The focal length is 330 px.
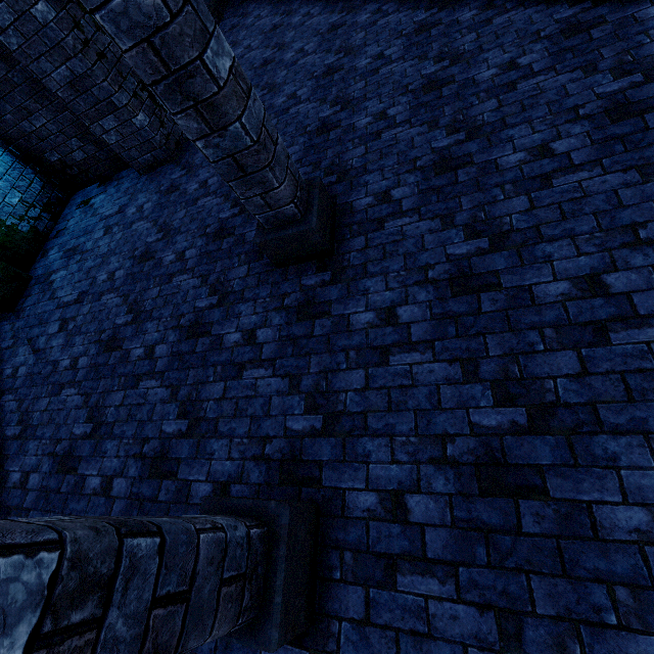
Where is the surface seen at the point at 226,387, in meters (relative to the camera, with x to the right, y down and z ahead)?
(-1.02, 0.62, 3.33)

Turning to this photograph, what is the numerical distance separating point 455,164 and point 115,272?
5.18 m

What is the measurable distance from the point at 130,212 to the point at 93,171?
226cm

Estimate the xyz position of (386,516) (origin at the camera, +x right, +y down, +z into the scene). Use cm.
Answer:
(41, 131, 226)

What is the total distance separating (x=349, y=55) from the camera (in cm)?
535

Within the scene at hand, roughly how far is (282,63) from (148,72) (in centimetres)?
536

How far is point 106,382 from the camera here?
414 centimetres

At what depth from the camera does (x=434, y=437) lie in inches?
92.7

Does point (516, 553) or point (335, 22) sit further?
point (335, 22)

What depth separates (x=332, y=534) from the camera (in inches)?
92.3

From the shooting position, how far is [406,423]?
2477 mm

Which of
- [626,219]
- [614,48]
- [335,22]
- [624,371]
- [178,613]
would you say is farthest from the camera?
[335,22]

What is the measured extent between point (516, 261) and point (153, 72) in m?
2.96

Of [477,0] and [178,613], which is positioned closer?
[178,613]

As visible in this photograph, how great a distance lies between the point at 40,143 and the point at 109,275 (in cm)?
394

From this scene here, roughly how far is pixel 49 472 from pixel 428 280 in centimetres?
476

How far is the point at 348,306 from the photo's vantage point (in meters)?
3.16

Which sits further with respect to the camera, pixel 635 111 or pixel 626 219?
pixel 635 111

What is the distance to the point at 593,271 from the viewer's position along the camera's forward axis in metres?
2.42

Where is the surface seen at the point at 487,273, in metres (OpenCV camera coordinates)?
(1.35, -0.45, 2.74)

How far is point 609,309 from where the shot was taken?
7.45 ft

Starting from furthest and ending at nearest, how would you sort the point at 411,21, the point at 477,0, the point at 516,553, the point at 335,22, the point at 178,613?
1. the point at 335,22
2. the point at 411,21
3. the point at 477,0
4. the point at 516,553
5. the point at 178,613

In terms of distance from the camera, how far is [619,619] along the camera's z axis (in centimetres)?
165
